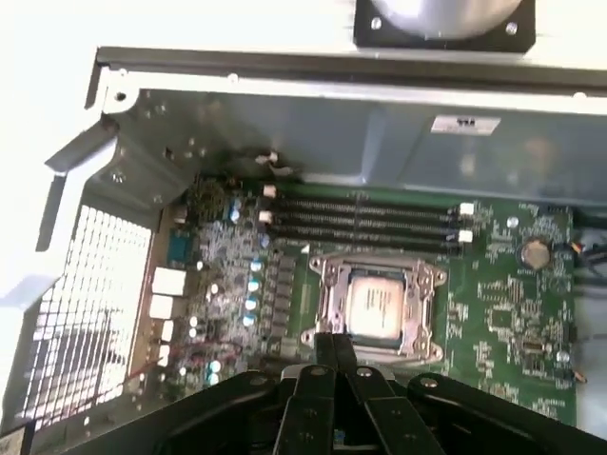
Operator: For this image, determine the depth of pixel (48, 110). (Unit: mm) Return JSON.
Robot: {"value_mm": 165}
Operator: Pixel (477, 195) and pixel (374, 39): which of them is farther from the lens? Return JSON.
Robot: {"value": "pixel (374, 39)"}
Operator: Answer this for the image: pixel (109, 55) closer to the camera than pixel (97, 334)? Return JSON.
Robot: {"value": true}
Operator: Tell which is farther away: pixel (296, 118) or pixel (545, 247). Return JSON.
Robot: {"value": "pixel (545, 247)"}
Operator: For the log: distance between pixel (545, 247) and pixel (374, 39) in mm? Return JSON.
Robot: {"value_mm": 223}
